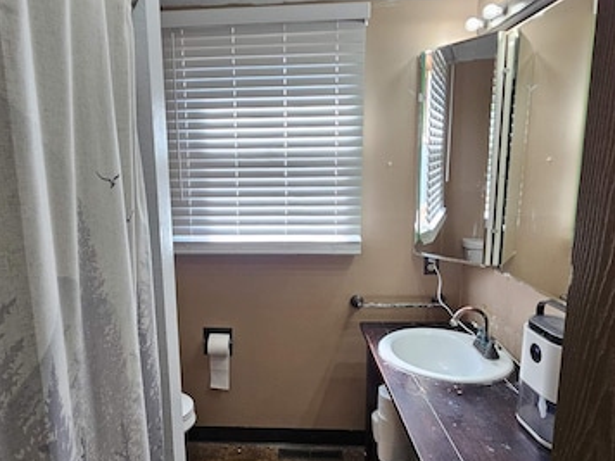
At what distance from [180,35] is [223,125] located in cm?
49

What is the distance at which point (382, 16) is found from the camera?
7.39ft

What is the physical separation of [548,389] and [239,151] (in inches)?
65.5

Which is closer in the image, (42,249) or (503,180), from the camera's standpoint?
(42,249)

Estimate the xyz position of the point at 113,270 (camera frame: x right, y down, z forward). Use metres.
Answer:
(-0.42, 0.09, 0.92)

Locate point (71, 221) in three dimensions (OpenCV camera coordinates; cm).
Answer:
(-42, -1, 75)

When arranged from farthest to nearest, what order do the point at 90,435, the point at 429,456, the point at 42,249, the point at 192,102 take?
the point at 192,102 > the point at 429,456 > the point at 90,435 > the point at 42,249

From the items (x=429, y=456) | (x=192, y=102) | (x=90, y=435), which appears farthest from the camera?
(x=192, y=102)

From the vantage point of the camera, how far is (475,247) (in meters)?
2.09

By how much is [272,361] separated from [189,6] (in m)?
1.91

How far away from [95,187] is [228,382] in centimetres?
183

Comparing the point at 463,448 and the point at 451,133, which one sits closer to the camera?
the point at 463,448

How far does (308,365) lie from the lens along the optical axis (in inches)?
97.5

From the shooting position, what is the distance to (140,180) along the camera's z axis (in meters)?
1.15

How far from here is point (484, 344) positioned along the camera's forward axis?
76.8 inches

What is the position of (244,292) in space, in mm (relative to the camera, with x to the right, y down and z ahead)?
(-364, 348, 2426)

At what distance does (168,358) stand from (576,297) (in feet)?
4.00

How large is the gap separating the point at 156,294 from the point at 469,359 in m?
1.40

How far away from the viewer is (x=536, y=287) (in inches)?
67.7

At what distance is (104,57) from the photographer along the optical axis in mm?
918

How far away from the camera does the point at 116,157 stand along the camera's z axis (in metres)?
0.94

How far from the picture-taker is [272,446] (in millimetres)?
2511

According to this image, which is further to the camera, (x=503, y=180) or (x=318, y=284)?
(x=318, y=284)
